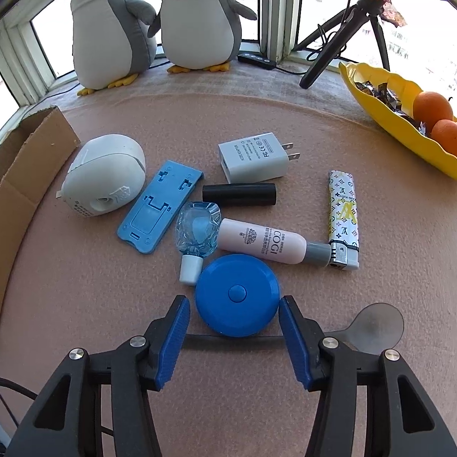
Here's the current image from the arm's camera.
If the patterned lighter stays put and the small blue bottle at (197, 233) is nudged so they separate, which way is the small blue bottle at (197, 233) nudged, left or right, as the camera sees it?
left

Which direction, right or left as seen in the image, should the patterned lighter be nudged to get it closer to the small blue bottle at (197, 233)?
left

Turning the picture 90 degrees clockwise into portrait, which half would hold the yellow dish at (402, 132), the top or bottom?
bottom

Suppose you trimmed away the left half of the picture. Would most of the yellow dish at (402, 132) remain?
yes

